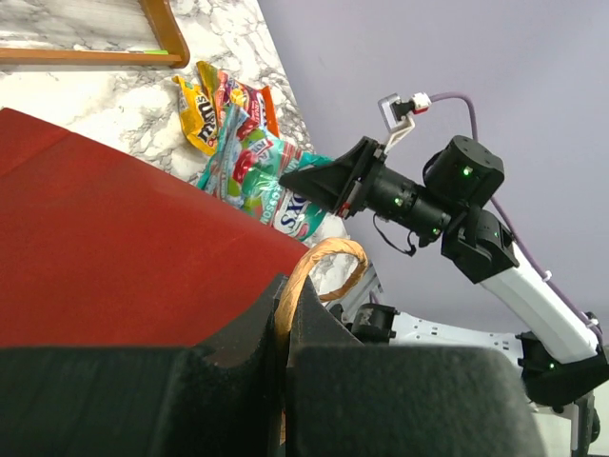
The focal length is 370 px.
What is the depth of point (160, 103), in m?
0.528
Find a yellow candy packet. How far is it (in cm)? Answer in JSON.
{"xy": [197, 113], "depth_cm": 54.2}
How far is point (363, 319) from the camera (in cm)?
62.3
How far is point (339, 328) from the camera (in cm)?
8.8
